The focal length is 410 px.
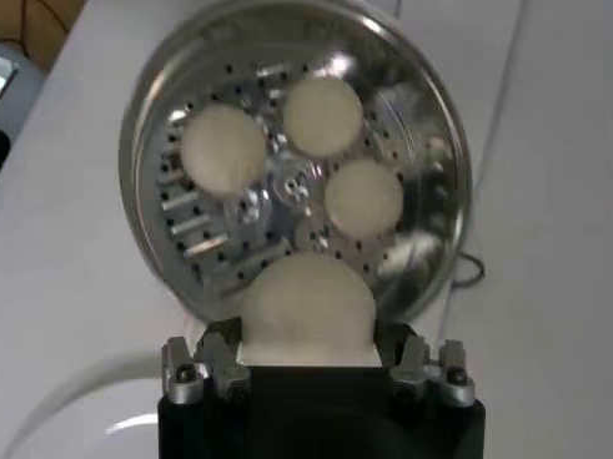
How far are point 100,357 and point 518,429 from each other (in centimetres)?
57.9

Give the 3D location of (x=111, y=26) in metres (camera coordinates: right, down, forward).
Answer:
(-0.246, -0.255, 0.502)

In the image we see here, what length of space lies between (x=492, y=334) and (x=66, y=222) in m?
0.591

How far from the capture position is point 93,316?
1.489ft

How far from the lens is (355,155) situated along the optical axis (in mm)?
409

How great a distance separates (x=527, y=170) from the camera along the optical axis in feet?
2.159

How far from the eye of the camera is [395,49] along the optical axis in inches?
14.49

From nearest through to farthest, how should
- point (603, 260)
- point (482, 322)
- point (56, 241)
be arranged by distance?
1. point (56, 241)
2. point (482, 322)
3. point (603, 260)

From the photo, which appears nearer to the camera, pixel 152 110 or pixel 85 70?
pixel 152 110

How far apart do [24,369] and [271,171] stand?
34.7 cm

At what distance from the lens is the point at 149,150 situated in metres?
0.349

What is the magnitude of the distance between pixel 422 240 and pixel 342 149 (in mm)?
115

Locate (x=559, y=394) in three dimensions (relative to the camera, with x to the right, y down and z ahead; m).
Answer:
(0.382, 0.249, 0.628)

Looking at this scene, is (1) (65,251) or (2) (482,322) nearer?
(1) (65,251)

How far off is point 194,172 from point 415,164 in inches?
8.86

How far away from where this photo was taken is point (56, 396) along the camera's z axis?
1.425ft

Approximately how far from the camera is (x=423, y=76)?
0.370 metres

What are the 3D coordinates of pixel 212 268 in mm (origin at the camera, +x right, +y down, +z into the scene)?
(-84, 35, 361)

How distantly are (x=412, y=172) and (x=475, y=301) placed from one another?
0.278m

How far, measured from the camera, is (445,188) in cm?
38.5

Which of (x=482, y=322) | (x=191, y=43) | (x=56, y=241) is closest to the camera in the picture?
(x=191, y=43)

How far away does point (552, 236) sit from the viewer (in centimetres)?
66.2

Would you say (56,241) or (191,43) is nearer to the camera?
(191,43)
